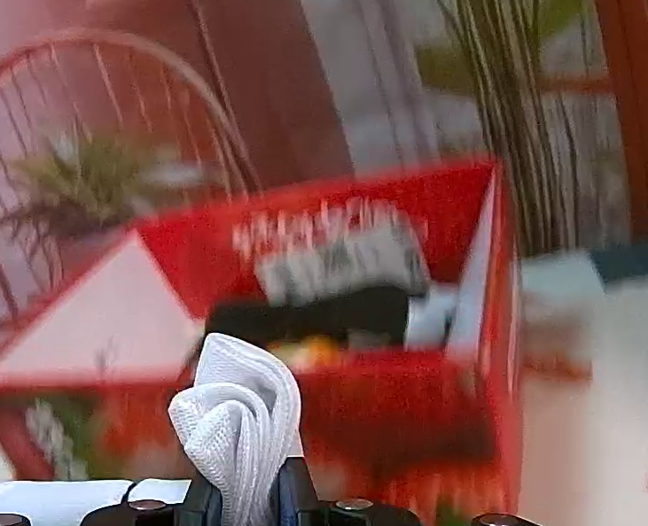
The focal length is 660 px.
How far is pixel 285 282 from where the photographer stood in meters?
0.54

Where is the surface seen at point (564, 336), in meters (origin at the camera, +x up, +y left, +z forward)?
(-0.051, -0.178, 0.465)

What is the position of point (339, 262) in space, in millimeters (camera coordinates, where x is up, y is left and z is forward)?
(0, -12, 513)

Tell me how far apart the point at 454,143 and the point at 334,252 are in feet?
0.81

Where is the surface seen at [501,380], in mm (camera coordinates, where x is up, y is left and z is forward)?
(-51, -79, 283)

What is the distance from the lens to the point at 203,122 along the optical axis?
0.73 meters

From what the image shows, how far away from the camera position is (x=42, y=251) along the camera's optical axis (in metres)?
0.86

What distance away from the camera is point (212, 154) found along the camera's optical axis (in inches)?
29.36

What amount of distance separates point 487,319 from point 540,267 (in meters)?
0.33

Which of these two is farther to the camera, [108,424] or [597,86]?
[597,86]

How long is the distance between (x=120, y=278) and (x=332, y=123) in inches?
11.75

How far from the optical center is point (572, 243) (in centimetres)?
70.0

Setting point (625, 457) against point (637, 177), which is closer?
point (625, 457)

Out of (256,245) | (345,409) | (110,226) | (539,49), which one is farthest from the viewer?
(110,226)

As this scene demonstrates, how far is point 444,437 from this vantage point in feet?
0.90

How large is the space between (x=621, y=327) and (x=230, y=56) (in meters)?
0.48

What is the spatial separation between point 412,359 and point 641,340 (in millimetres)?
256

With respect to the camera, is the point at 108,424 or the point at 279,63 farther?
the point at 279,63

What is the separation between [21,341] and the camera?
41.8 centimetres

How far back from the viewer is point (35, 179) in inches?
31.71

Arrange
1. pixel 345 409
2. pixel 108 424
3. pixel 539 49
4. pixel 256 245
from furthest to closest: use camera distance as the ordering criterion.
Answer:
pixel 539 49
pixel 256 245
pixel 108 424
pixel 345 409

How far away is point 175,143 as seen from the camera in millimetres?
749

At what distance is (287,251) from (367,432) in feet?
0.85
